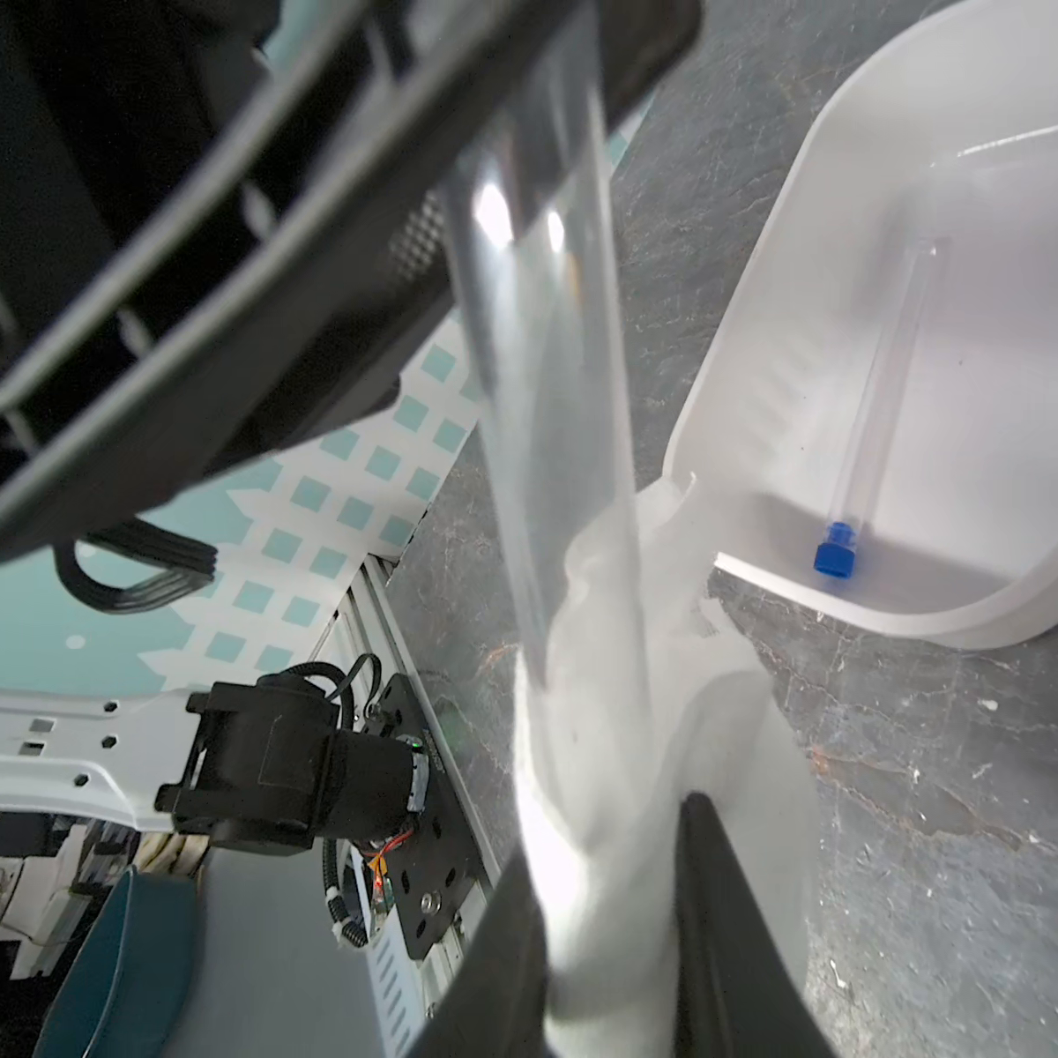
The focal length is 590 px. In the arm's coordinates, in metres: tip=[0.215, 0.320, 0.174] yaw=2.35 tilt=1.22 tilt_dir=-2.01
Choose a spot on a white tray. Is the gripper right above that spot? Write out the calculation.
White tray: pixel (1046, 134)
Spot straight below the gripper: (964, 911)
Gap right in the picture ≈ 0.128 m
Gap up in the picture ≈ 0.273 m
Picture right, in the arm's axes = (cos(yaw), sin(yaw)) = (cos(2.35), sin(2.35)) = (-0.703, 0.711)
Picture up, in the arm's axes = (-sin(yaw), cos(yaw)) = (-0.711, -0.703)
Move = gap right × picture right + gap up × picture up = 0.128 × (-0.703, 0.711) + 0.273 × (-0.711, -0.703) = (-0.284, -0.101) m
Target = tip + move = (0.215, 0.320) + (-0.284, -0.101) = (-0.069, 0.219) m
Distance to move = √((-0.284)² + (-0.101)²) = 0.301 m
Lined up (within 0.02 m)? 0.301 ≥ 0.02, so no
